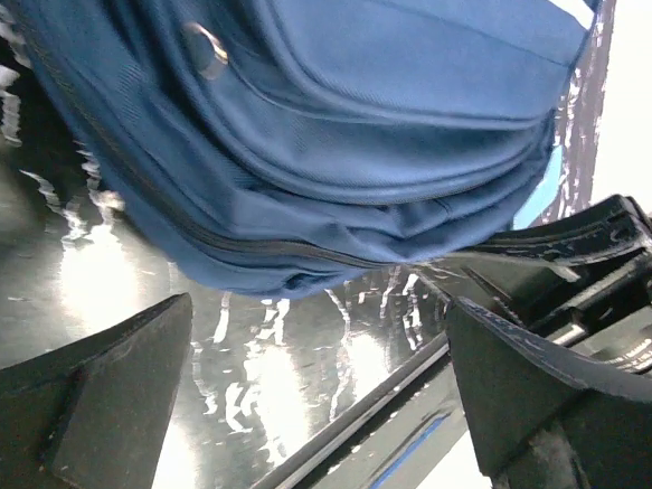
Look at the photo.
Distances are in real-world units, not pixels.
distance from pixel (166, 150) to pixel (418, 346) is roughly 320 millimetres
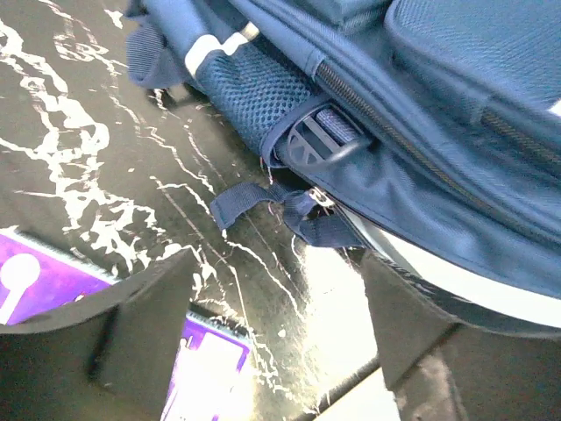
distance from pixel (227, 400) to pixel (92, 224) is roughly 167 millimetres
